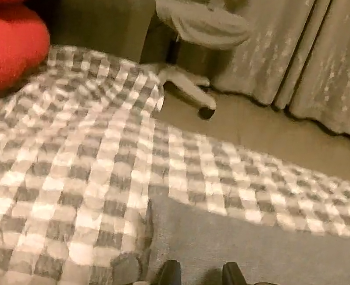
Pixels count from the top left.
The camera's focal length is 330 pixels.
Given the point at (240, 201) and the grey garment @ (284, 253), the farther one from the lens is the point at (240, 201).
From the grey garment @ (284, 253) to the point at (17, 92) it is 14.0 in.
The point at (281, 117) and the point at (349, 225) sit about 64.5 in from each other.
Along the camera's viewing axis, the point at (17, 92) is 14.9 in out.
Of the point at (281, 117) and the point at (349, 225), the more distant from the viewpoint is the point at (281, 117).
The point at (305, 97) and the point at (240, 201) sit about 66.3 in from each other.
Looking through the camera, the point at (201, 200) is about 11.3 in away.
Straight-line distance, the point at (201, 200) to the point at (16, 220): 6.2 in.
